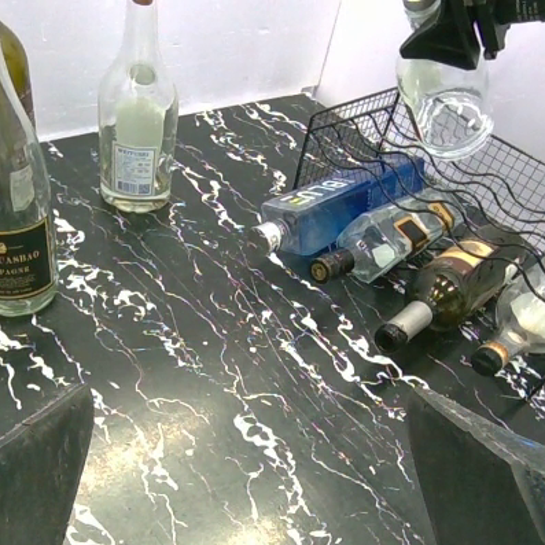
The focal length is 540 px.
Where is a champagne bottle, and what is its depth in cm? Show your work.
Pixel: (463, 277)
Edges: (427, 266), (469, 315)
Apparent size = √((469 - 427)² + (315 - 266)²) = 65 px
Actual size ≈ 6.9 cm
Distance = focal length · actual size / apparent size = 540 · 6.9 / 65 = 57.3 cm
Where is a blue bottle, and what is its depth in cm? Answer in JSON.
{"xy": [304, 220], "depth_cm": 59.9}
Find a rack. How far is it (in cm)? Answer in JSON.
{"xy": [536, 202], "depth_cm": 79.9}
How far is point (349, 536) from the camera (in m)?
0.436
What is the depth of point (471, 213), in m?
0.831
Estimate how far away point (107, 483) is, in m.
0.427
